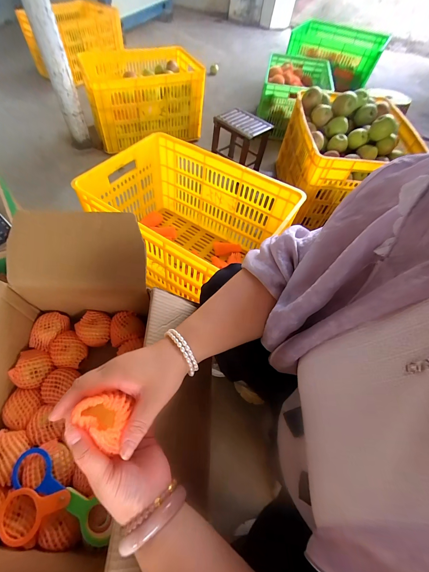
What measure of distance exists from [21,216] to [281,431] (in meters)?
0.62

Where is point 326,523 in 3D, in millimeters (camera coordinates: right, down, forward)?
(87, 190, 192)

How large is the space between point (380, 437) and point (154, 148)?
3.398 ft

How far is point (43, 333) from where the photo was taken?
1.695 ft

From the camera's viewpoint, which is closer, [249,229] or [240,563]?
[240,563]

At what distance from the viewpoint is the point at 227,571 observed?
198 millimetres

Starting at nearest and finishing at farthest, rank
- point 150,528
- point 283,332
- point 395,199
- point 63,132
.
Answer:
1. point 150,528
2. point 395,199
3. point 283,332
4. point 63,132

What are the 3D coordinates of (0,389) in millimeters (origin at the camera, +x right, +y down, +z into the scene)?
(-450, 218, 445)

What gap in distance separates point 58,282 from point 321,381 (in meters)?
0.50

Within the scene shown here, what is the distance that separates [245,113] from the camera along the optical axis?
1287 mm

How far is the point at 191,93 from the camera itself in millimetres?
1377

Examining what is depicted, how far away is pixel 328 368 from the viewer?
244 millimetres

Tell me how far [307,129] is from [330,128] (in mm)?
176

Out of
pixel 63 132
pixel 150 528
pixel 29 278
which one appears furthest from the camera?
pixel 63 132

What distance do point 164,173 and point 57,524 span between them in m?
1.09

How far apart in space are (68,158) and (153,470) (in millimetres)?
1590

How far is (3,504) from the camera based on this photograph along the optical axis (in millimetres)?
349

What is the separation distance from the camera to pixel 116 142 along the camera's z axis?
133.0 centimetres

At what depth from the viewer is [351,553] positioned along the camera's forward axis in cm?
16.5

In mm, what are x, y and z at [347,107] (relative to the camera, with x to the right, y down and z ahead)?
(566, -776, 1211)

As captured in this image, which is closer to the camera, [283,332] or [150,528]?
[150,528]

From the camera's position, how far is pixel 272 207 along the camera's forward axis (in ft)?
2.91

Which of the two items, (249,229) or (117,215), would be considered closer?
(117,215)
